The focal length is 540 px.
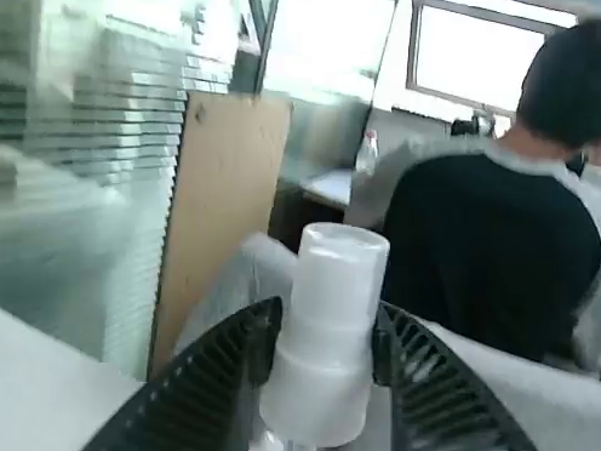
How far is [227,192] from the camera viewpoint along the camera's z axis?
51.06 inches

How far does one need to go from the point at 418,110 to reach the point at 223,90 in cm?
112.4

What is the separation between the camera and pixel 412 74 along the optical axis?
6.998 feet

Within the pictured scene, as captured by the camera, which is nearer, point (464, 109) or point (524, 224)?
point (524, 224)

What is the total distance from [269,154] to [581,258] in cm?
85.0

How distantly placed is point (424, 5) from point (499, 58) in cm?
34.9

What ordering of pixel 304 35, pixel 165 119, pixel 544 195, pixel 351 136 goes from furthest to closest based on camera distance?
1. pixel 351 136
2. pixel 304 35
3. pixel 165 119
4. pixel 544 195

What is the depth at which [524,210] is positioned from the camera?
758 millimetres

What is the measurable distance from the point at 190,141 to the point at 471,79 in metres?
1.32

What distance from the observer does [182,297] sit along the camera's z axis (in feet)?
4.18

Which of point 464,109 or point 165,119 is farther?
point 464,109

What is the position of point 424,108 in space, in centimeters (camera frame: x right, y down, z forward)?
(49.1, -46.3, 213.2)

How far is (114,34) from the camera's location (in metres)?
0.93

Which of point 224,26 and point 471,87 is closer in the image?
point 224,26

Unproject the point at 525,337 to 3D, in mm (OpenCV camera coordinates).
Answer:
(336, 168, 797)

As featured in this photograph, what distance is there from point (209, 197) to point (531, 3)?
54.64 inches

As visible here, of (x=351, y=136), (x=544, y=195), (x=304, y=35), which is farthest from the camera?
(x=351, y=136)

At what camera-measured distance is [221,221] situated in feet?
4.30

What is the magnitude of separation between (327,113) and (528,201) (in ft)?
3.44

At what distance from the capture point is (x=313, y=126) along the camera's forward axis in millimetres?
1668

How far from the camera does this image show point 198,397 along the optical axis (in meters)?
0.10

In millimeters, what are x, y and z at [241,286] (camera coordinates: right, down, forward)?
(-60, 63, 564)

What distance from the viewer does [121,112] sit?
1006 mm
